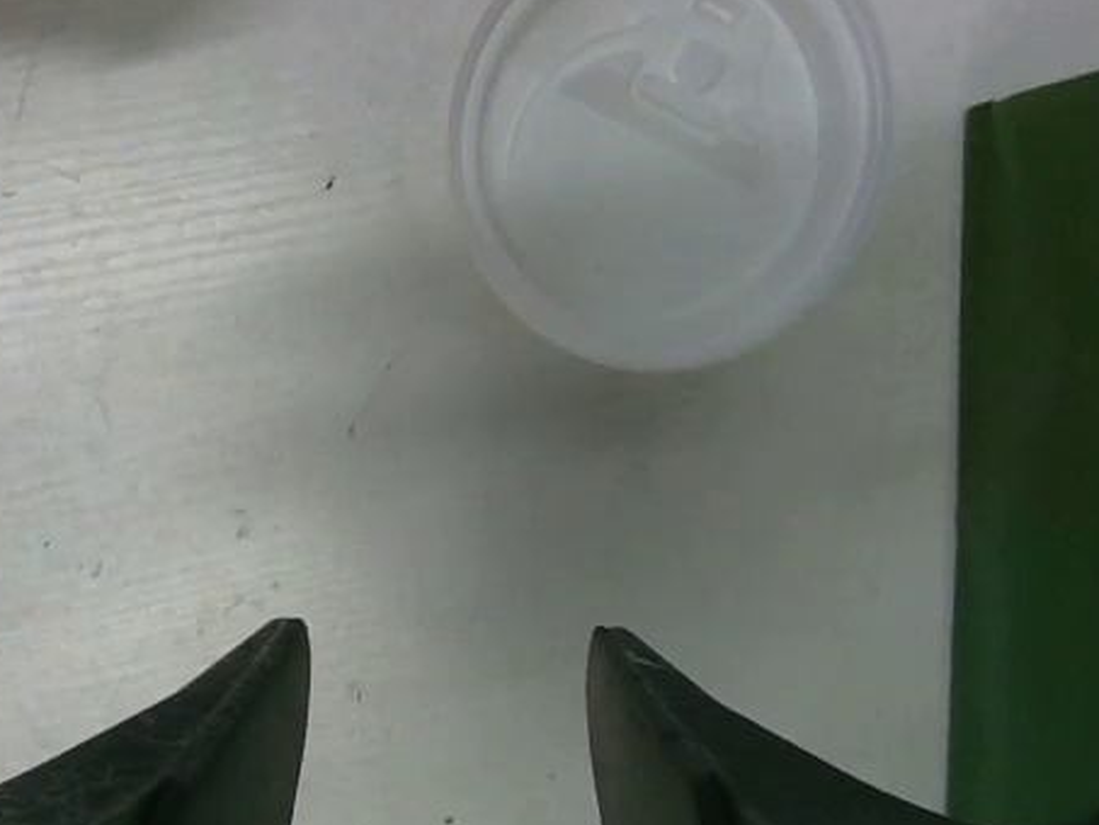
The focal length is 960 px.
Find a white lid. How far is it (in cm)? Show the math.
Location: (670, 110)
Edges: (454, 157), (884, 157)
Size in the image = 884 - 454 = 430 px
Real size ≈ 10.2 cm
Distance from the camera = focal length × real size / size in the image = 960 × 10.2 / 430 = 22.8 cm
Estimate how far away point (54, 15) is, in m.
0.198
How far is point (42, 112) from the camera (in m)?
0.203
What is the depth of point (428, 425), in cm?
23.0
